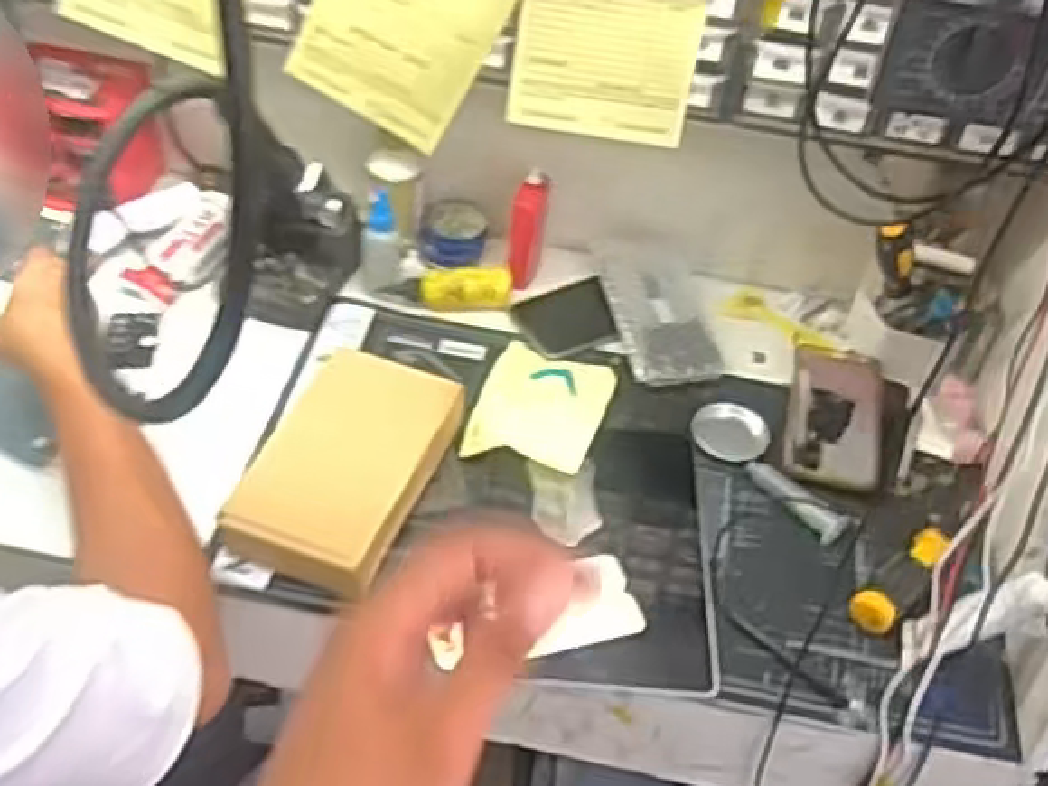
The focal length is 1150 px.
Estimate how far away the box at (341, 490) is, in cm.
89.1
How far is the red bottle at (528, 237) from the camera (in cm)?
109.1
